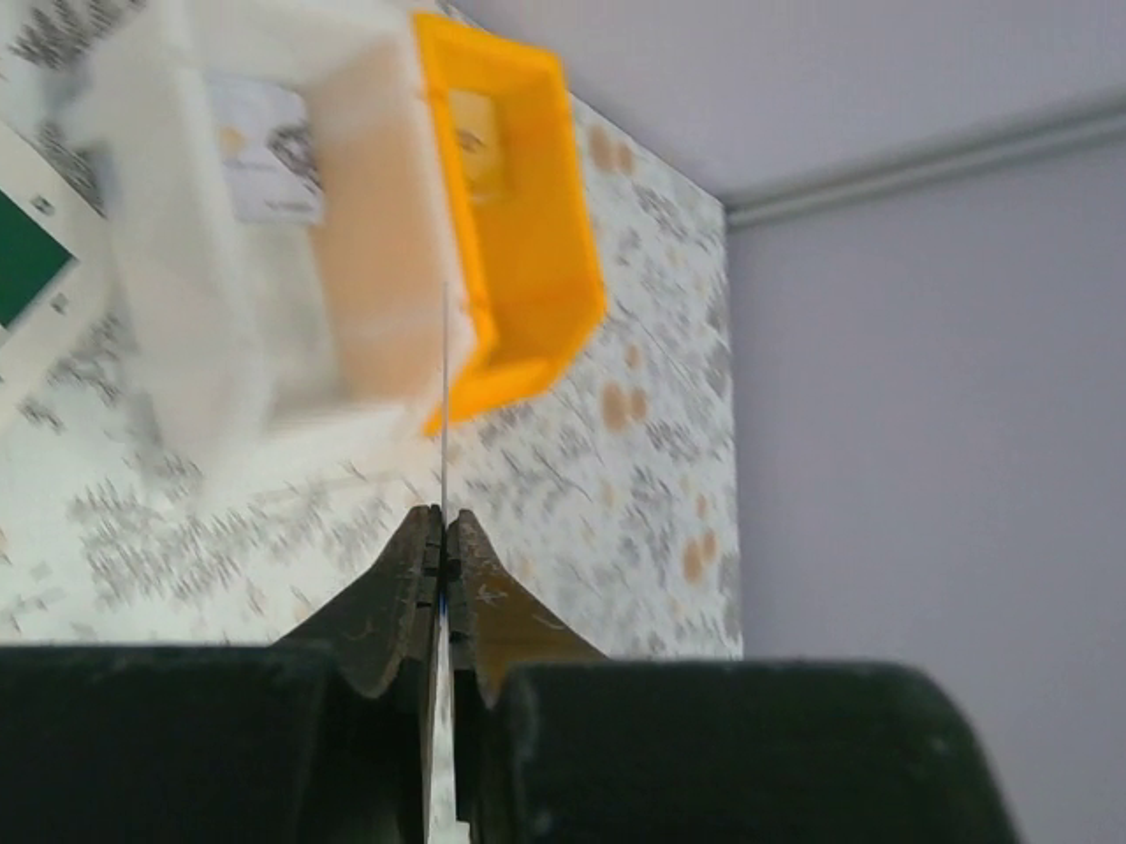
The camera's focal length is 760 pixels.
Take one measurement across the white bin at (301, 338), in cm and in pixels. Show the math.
Real span ≈ 13.0 cm
Opposite edges: (118, 262), (442, 189)
Apparent span = √((442 − 118)² + (262 − 189)²) = 332 px
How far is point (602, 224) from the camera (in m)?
0.58
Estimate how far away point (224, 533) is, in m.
0.31
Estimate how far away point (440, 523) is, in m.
0.13
